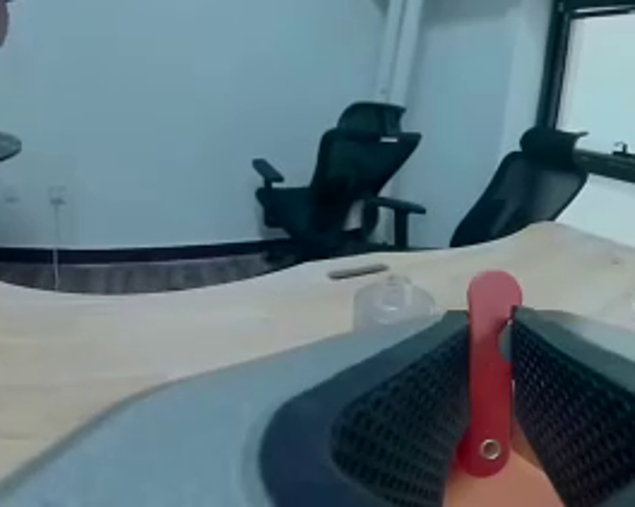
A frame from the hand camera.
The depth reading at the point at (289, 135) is 2.18 m.
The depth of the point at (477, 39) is 1.46 m.
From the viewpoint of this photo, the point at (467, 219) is 1.43 m away.
